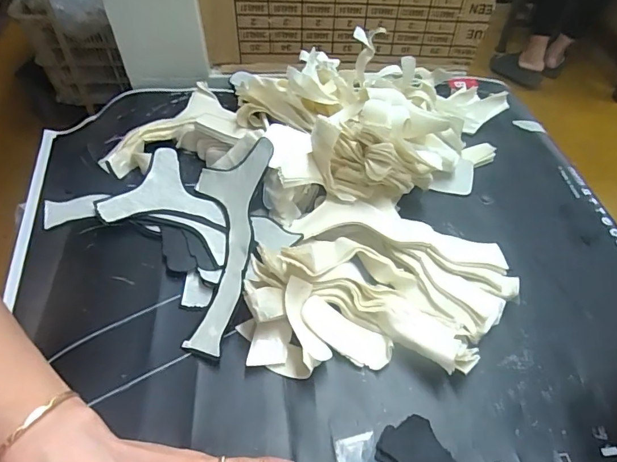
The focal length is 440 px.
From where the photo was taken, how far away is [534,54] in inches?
66.59

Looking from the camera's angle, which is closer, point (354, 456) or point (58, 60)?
point (354, 456)

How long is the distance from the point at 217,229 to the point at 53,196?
0.16 metres

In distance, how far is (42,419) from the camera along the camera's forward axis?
252 mm

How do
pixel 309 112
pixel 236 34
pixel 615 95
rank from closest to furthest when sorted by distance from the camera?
pixel 309 112 < pixel 236 34 < pixel 615 95

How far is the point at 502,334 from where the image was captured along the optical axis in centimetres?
34.5

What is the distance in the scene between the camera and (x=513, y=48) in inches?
68.13

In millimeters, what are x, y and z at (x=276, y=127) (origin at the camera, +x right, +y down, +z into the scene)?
(-30, -98, 430)

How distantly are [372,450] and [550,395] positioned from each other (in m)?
0.14

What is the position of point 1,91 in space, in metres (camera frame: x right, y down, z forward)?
(-1.084, -0.495, 1.689)

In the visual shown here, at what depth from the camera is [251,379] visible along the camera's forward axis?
331 millimetres

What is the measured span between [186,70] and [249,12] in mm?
103

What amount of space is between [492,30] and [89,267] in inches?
76.55

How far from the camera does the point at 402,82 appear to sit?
409mm

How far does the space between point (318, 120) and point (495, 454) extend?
0.28m

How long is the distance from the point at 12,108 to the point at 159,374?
173.3cm

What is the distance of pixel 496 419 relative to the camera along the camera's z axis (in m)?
0.30

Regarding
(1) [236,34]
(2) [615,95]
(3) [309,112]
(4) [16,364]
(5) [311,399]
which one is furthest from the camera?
(2) [615,95]

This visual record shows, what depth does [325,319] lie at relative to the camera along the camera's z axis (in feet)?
1.11

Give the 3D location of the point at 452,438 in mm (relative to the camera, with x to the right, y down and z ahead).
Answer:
(99, 143, 294)

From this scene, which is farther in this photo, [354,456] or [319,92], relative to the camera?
[319,92]

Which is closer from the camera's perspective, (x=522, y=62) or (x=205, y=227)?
(x=205, y=227)

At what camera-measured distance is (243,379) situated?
1.085ft
